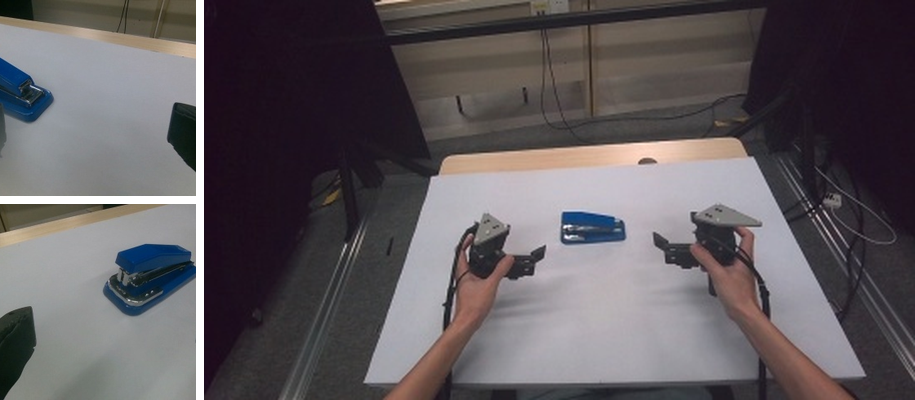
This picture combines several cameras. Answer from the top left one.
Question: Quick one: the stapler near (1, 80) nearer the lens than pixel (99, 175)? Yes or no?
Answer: No

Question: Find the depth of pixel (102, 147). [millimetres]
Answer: 171 millimetres

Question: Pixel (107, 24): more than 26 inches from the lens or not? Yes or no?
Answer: Yes

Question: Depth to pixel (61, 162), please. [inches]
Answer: 6.2 inches

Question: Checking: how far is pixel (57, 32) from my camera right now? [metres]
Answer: 0.434 metres

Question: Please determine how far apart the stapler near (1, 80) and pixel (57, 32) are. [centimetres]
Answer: 29.1 centimetres

